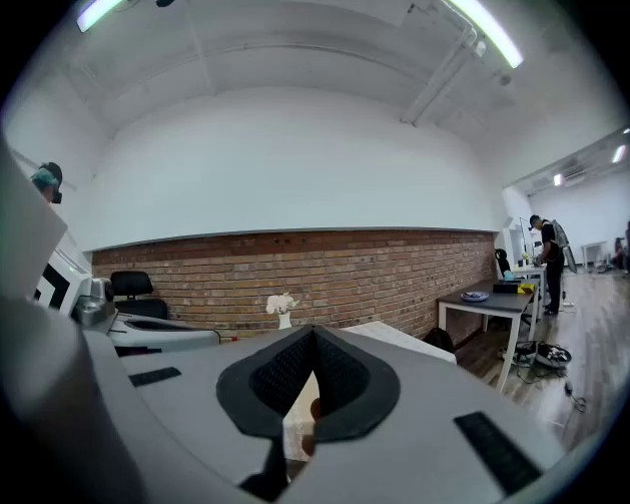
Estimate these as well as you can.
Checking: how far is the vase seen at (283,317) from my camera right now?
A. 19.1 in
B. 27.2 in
B
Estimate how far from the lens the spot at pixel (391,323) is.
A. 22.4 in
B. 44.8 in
B
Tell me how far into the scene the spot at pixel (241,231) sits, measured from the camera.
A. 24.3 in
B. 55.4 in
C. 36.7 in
C
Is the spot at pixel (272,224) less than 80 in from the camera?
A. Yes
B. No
A
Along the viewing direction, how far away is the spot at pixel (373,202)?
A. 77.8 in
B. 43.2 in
B
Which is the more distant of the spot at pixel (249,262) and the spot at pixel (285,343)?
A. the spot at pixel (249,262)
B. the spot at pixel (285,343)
A
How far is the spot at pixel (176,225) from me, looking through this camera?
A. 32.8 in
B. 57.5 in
A
